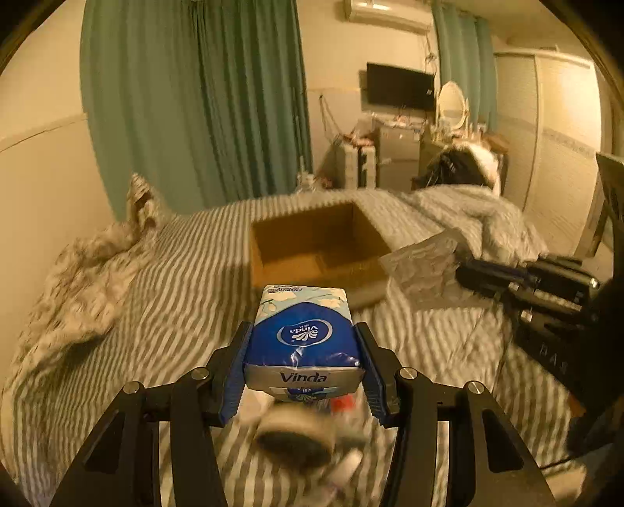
Ranking the blue Vinda tissue pack at (302, 339) and the open cardboard box at (316, 249) by distance from the camera, which comes out farther?
the open cardboard box
How far does the camera sit from the point at (313, 302)?
123 millimetres
is the point at (134, 376) behind the tape roll at (296, 433) depth-wise
(Y/N)
Y
Is the distance from the camera to the point at (304, 459) smaller than the distance from the camera to the point at (300, 98)? (Y/N)
Y
Say which is more distant from the camera: the point at (245, 136) or the point at (307, 456).
the point at (245, 136)
What is the distance between the blue Vinda tissue pack at (302, 339) and the tape roll at (296, 433), measured point to point?
154 millimetres
Let me know the depth of the point at (474, 342).
320 millimetres
Kindly provide the distance between the point at (300, 98) and the open cardboard box at (316, 249).
1993 millimetres
